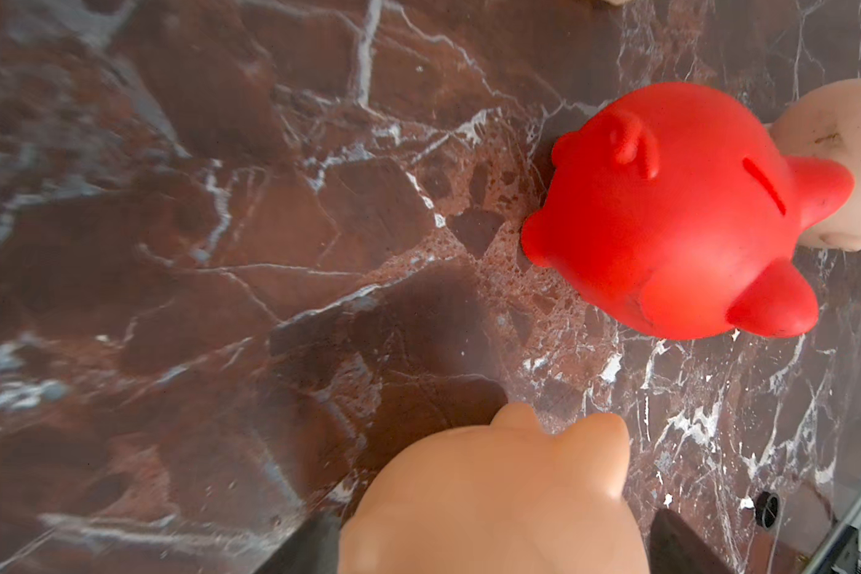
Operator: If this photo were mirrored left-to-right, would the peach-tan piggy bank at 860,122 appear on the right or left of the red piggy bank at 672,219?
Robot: left
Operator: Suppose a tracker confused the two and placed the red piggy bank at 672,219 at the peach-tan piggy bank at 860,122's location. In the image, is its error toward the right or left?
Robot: right
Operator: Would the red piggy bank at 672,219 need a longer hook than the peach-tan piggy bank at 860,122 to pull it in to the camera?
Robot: no
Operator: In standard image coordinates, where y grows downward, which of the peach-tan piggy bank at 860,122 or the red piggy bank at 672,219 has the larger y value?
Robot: the red piggy bank
